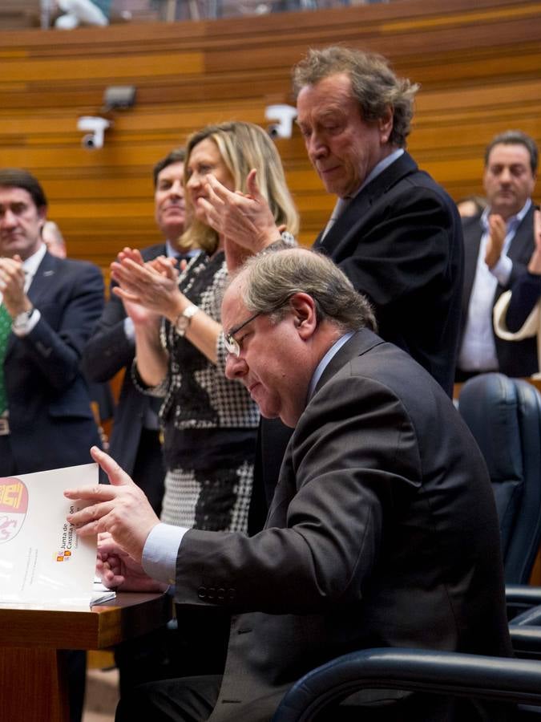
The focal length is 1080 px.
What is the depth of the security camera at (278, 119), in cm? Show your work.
Endpoints: (281, 103), (281, 138)
Physical span ≈ 20.4 cm
Span in the image = 138 - 103 = 35 px
Depth = focal length * physical span / span in the image = 1080 * 20.4 / 35 = 629.5 cm
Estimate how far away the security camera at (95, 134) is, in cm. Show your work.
Endpoints: (76, 125), (110, 125)
Physical span ≈ 21.5 cm
Span in the image = 110 - 76 = 34 px
Depth = focal length * physical span / span in the image = 1080 * 21.5 / 34 = 682.9 cm
